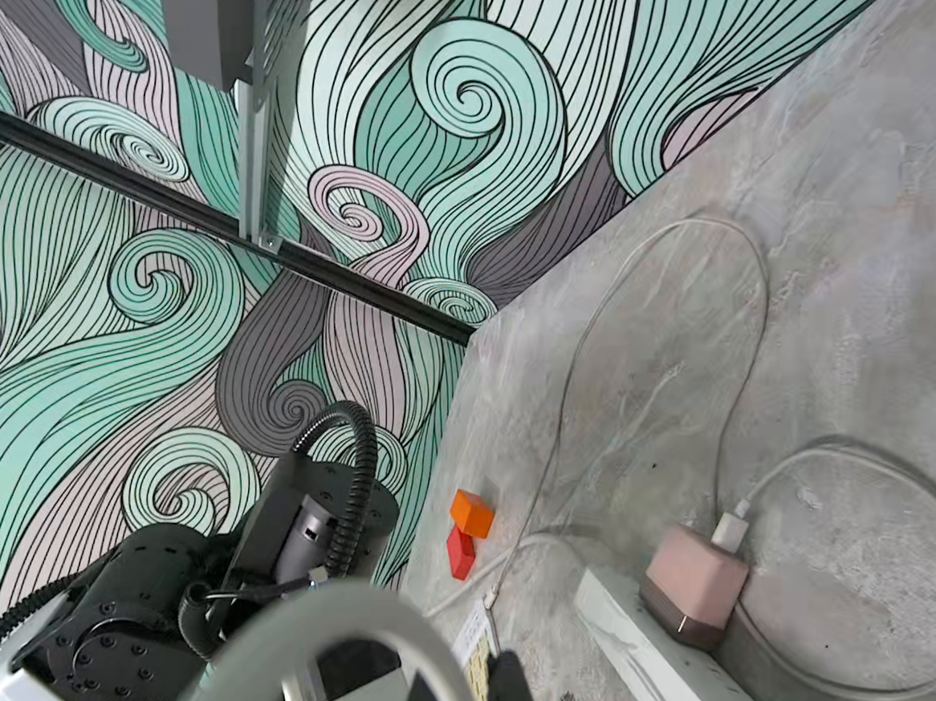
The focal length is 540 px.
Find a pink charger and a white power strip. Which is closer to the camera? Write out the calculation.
Pink charger: pixel (690, 585), depth ≈ 26.7 cm
White power strip: pixel (678, 689), depth ≈ 23.4 cm
Depths: 23.4 < 26.7
Closer to the camera: white power strip
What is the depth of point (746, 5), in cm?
39.1
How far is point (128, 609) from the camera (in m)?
0.27
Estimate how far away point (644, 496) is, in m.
0.35
